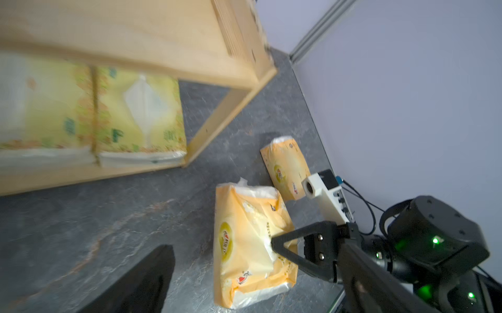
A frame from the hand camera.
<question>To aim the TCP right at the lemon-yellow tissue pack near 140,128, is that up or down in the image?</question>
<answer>Up.</answer>
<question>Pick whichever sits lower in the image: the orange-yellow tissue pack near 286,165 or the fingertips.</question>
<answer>The fingertips.</answer>
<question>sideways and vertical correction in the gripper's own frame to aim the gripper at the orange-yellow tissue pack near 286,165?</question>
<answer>Right by 76 millimetres; down by 111 millimetres.</answer>
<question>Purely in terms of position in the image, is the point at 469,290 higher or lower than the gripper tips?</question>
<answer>Lower.</answer>
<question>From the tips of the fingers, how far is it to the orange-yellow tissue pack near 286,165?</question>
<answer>308 millimetres.</answer>
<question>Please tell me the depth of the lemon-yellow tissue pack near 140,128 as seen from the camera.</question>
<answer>216 millimetres.</answer>
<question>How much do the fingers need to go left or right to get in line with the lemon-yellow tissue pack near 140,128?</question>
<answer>Left by 138 millimetres.</answer>
